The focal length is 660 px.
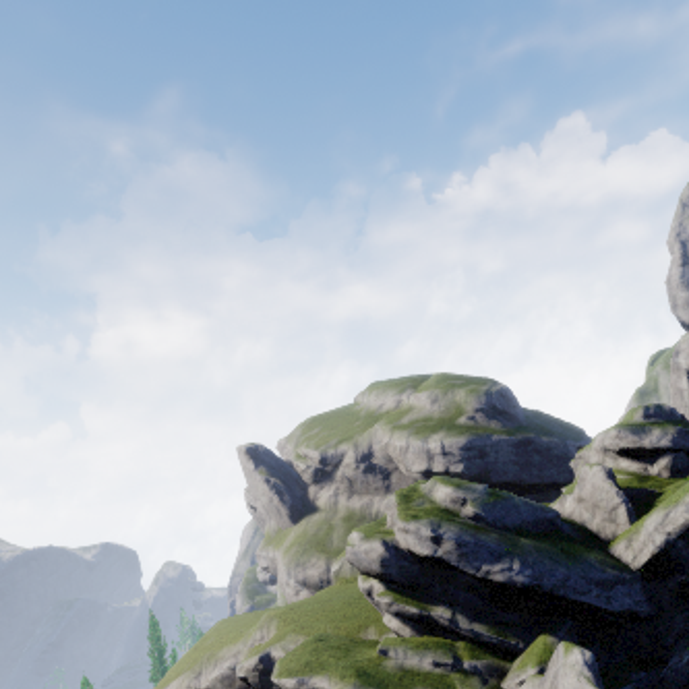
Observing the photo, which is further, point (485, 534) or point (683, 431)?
point (683, 431)

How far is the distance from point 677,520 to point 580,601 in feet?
22.3

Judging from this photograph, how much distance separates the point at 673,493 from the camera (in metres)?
40.5

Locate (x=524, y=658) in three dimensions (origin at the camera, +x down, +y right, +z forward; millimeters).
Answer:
(18151, 10220, 36266)

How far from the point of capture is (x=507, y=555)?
3785 centimetres

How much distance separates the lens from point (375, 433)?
73.4m

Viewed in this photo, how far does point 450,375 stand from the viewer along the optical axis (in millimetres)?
78454

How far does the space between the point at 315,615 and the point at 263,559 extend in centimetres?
2830

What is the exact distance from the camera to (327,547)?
67.9 meters

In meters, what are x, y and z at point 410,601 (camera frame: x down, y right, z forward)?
(16.88, 4.23, 41.40)

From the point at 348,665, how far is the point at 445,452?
28862 millimetres

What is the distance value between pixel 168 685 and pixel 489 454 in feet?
118

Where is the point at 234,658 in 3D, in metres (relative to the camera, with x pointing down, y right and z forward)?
(25.97, -9.03, 51.16)

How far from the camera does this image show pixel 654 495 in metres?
41.8

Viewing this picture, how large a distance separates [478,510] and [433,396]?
3416cm

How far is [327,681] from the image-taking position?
123 ft

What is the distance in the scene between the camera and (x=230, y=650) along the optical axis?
52.5 meters

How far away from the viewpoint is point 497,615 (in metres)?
39.3

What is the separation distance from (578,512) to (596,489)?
2414 millimetres
